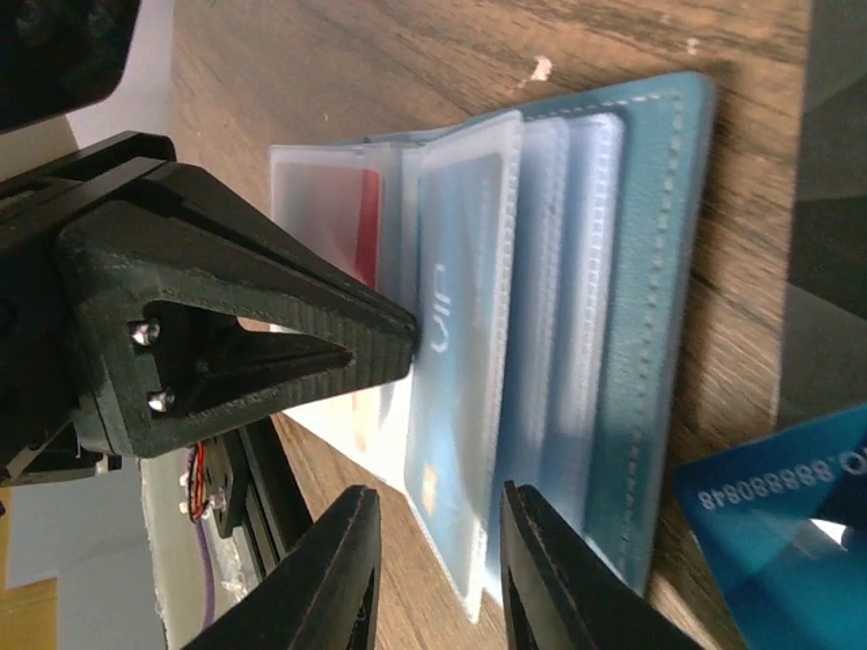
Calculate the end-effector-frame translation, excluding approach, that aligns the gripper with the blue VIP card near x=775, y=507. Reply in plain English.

The move is 0.048 m right and 0.016 m up.

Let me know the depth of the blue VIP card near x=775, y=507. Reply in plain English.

Roughly 0.075 m.

